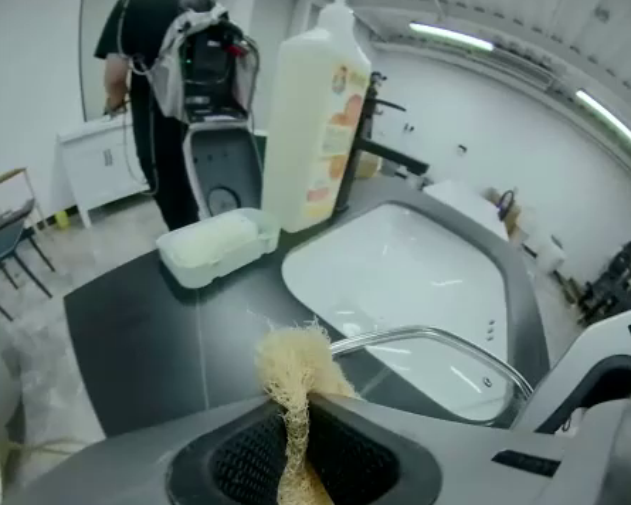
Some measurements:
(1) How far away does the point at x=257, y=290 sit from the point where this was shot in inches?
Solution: It's about 7.7 inches away.
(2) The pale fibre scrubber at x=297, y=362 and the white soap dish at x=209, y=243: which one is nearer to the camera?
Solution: I'd say the pale fibre scrubber.
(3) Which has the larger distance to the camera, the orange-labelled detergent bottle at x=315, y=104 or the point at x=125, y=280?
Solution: The orange-labelled detergent bottle at x=315, y=104 is farther.
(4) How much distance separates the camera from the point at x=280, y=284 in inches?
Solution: Roughly 8.2 inches.
